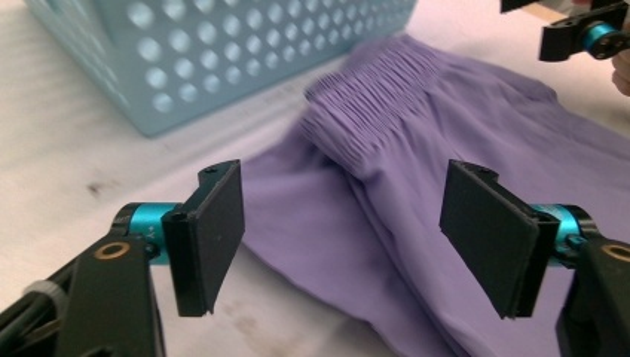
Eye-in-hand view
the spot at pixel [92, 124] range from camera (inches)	7
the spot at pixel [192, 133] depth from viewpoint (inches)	8
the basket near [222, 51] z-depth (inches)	8
